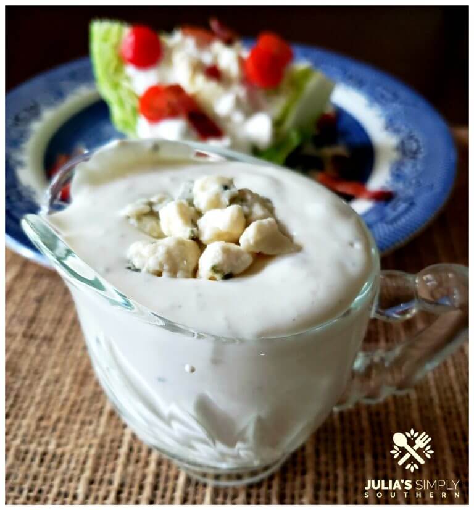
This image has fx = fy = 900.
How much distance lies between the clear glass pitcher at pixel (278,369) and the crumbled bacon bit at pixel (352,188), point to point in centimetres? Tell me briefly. Around 17.1 centimetres, point to point.
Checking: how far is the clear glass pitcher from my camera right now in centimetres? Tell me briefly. Somewhere near 28.0 centimetres.
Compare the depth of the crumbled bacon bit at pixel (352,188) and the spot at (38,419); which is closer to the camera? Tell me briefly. The spot at (38,419), it seems.
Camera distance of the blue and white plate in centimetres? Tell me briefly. It's roughly 48.3 centimetres from the lens.
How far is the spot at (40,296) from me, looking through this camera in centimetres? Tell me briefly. Its depth is about 37.3 centimetres.
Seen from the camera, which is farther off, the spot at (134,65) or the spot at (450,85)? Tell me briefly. The more distant is the spot at (450,85).
